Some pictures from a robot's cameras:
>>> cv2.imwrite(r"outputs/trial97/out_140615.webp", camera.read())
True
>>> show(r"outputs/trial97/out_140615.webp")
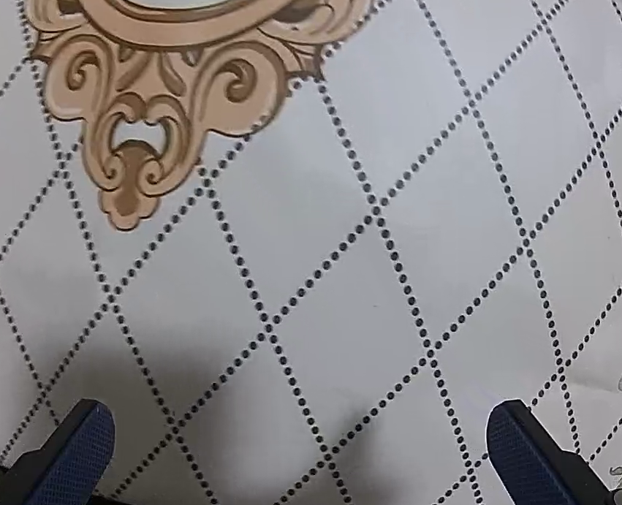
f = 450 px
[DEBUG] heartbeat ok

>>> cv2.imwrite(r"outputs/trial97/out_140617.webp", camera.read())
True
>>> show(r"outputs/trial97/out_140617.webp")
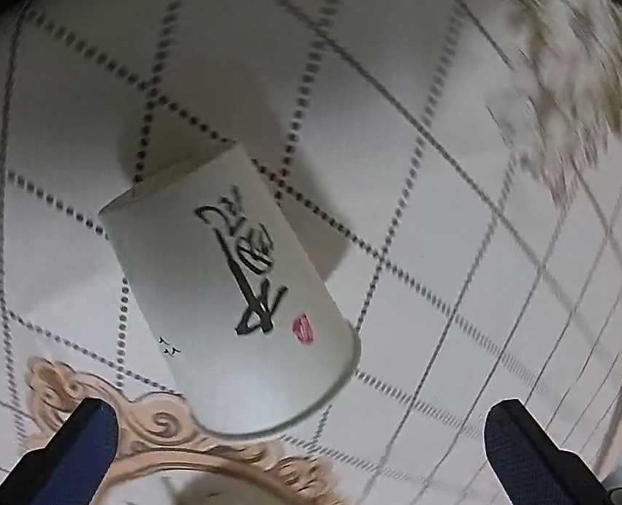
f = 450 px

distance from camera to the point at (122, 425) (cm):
22
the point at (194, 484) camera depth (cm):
26
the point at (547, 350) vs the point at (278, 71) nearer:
point at (278, 71)
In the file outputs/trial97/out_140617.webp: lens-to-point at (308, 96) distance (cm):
18
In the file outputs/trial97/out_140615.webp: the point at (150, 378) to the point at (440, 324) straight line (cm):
13
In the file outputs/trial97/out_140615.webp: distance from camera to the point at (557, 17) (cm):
18
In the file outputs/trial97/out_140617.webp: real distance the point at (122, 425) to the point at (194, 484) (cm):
7
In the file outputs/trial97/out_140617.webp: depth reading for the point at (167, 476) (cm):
25
